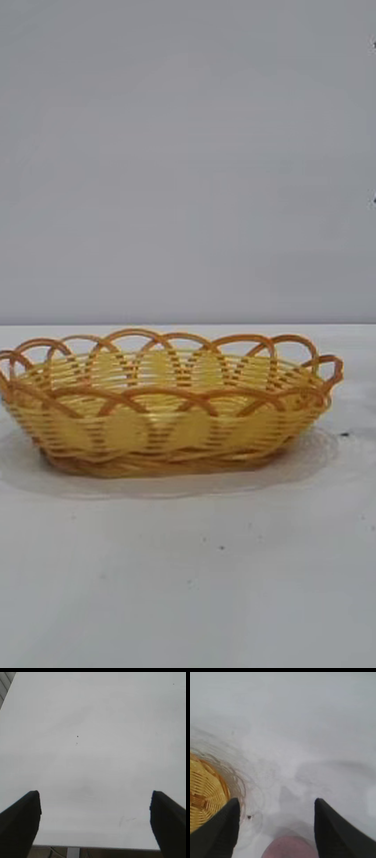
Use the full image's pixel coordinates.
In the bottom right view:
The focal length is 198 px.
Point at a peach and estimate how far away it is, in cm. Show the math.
Pixel: (290, 848)
Edges: (268, 846), (312, 846)
Size in pixels = 312 - 268 = 44 px
True size ≈ 5.0 cm
Depth = focal length · true size / size in pixels = 198 · 5.0 / 44 = 22.5 cm
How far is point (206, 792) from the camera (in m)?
0.251
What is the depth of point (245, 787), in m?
0.248
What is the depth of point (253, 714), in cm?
26.0
